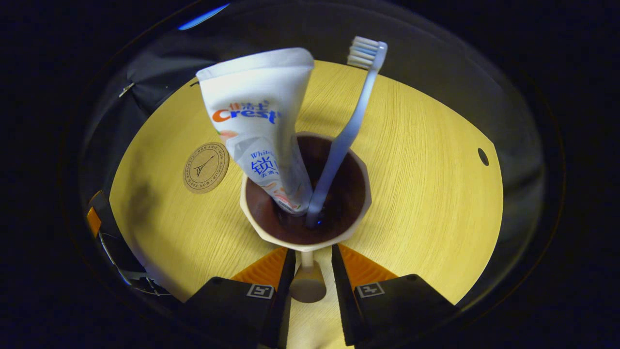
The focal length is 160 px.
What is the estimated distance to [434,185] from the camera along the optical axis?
17.2 centimetres

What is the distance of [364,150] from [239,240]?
0.669 ft

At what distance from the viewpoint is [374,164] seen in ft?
0.615

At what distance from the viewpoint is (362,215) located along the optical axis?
0.259 ft

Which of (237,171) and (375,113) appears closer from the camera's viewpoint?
(237,171)

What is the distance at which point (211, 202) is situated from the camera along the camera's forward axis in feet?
0.580

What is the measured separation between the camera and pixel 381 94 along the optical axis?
9.47 inches

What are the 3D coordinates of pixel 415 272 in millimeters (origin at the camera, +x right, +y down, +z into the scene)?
(134, 136, 130)

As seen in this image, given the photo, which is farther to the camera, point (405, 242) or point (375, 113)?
point (375, 113)

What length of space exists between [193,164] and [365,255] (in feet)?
0.938

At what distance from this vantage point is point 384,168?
0.606 ft

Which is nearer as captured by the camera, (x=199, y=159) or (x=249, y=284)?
(x=249, y=284)

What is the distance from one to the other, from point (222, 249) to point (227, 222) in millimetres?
43

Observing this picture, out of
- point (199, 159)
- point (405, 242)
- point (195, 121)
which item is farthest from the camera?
point (195, 121)

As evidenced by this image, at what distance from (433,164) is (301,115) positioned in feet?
0.736

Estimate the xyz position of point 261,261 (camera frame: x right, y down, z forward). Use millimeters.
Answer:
(-40, 74, 103)

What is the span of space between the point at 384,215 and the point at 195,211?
24.9cm

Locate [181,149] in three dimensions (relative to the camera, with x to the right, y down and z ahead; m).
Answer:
(-0.243, -0.064, 0.213)

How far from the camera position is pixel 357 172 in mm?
97

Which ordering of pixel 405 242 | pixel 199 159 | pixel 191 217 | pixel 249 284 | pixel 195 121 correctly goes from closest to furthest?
pixel 249 284 → pixel 405 242 → pixel 191 217 → pixel 199 159 → pixel 195 121

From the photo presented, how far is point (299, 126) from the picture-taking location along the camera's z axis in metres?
0.216

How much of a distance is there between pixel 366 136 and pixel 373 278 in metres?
0.194

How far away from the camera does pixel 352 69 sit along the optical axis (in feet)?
0.911
